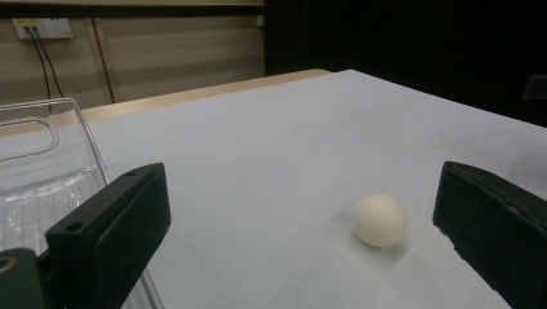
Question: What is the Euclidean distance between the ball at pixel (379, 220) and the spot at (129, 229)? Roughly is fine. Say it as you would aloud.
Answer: Eighteen centimetres

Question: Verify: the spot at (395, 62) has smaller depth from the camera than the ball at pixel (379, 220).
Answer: No

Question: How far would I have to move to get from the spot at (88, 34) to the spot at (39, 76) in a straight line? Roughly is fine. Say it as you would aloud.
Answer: Twenty-eight centimetres

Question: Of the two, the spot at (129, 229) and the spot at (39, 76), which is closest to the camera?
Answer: The spot at (129, 229)

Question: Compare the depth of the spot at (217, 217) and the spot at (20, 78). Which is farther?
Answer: The spot at (20, 78)

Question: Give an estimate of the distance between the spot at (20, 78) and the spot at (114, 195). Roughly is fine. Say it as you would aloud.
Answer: One hundred fifty-five centimetres

